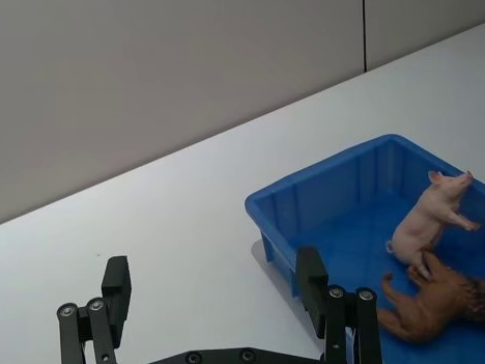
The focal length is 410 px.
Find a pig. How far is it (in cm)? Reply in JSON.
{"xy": [420, 231], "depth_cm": 34.7}
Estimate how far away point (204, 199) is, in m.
0.513
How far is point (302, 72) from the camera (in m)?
0.645
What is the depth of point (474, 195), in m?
0.338
